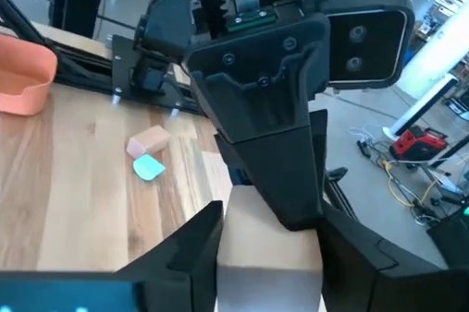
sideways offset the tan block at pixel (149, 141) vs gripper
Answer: left by 5.6 inches
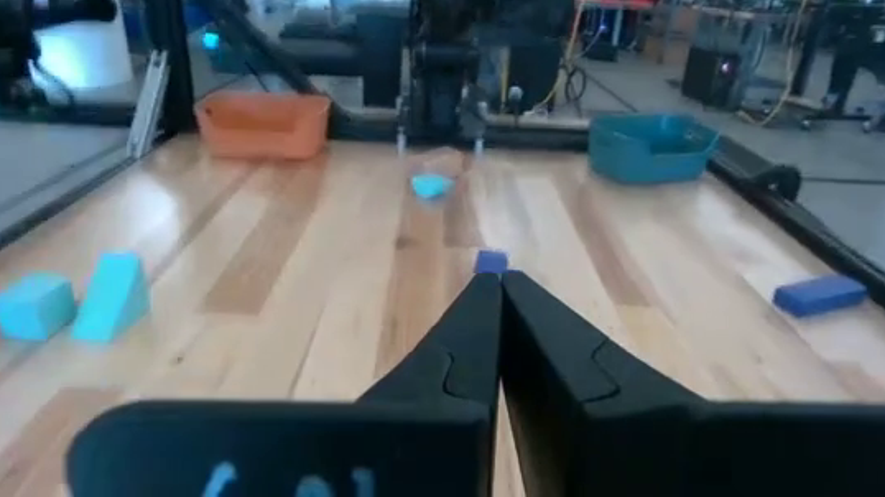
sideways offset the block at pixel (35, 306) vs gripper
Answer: left by 10.6 inches
